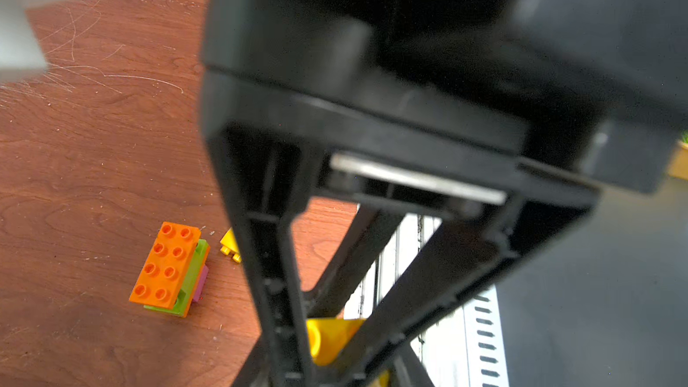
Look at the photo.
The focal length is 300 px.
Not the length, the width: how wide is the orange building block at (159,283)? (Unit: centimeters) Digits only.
3.4
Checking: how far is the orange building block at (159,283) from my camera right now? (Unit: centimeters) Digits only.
23.7
